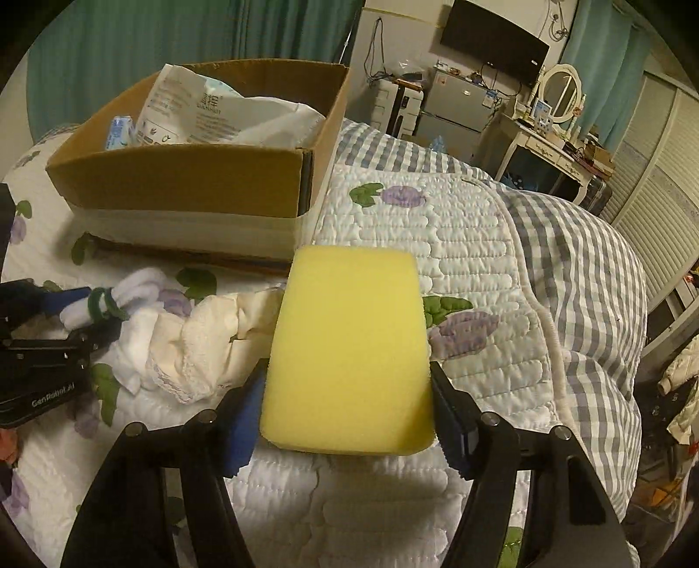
Estimate the camera's range to the yellow sponge. In centimeters, please. Reply in plain English.
=> Seen from the camera, the yellow sponge lies at a depth of 10.9 centimetres.
Estimate the camera's range to the quilt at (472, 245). In centimeters, please. Reply in plain English.
=> Seen from the camera, the quilt lies at a depth of 19.4 centimetres.
Is the yellow sponge small enough across to fit a 10 centimetres opening?
=> Yes
